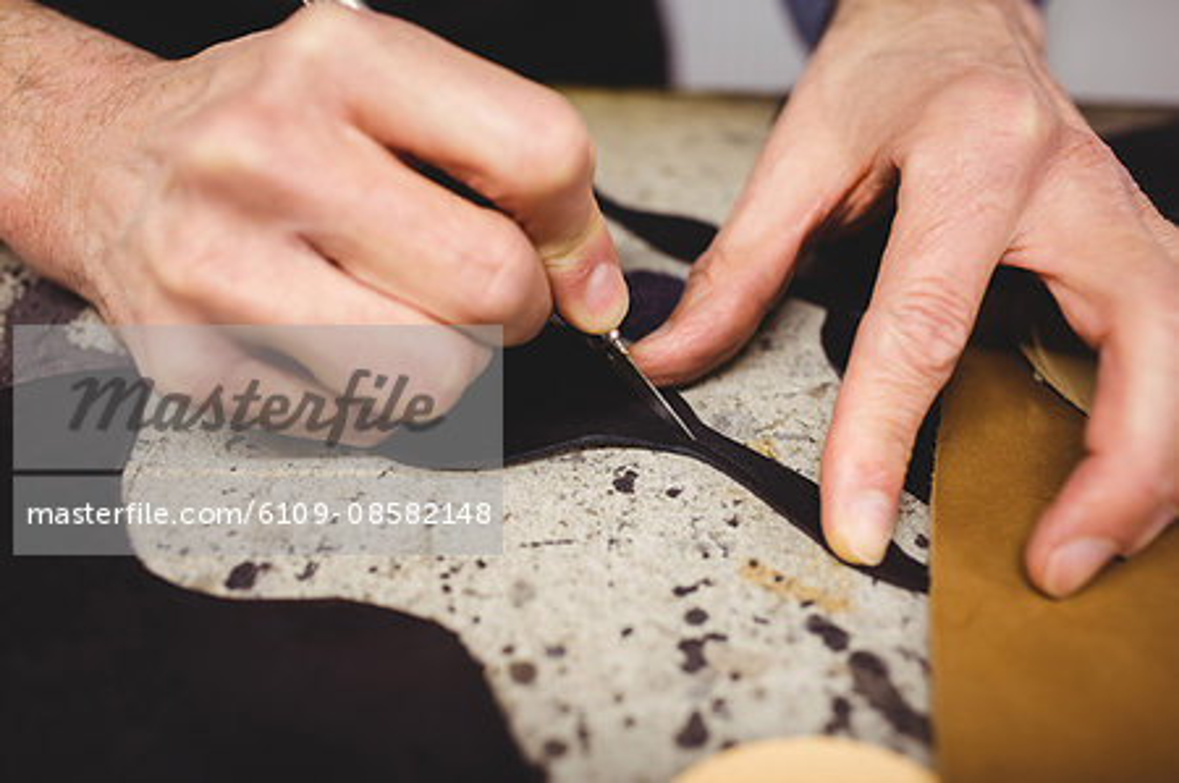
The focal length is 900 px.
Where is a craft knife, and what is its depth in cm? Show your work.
Pixel: (637, 378)
Edge pixels: (601, 336), (692, 438)
Apparent size = sqrt((692 - 601)^2 + (438 - 336)^2) = 137 px
Actual size ≈ 2.7 cm
Distance = focal length * actual size / apparent size = 900 * 2.7 / 137 = 17.7 cm
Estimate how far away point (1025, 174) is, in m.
0.169
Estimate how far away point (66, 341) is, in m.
0.196
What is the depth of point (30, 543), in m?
0.150
